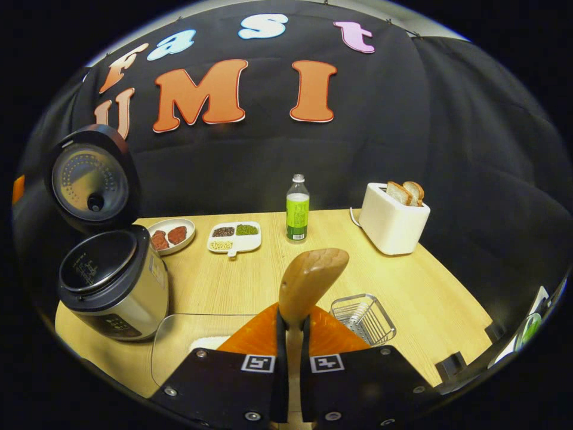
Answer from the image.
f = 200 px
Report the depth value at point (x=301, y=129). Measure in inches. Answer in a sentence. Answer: Seen from the camera, point (x=301, y=129) lies at a depth of 23.9 in.
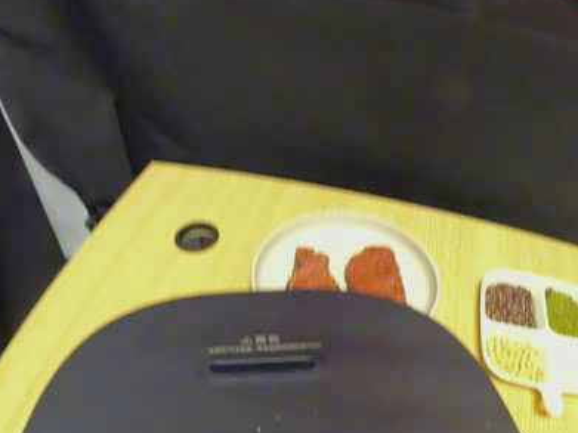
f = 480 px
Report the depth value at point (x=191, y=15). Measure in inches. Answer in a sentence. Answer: Seen from the camera, point (x=191, y=15) lies at a depth of 22.7 in.
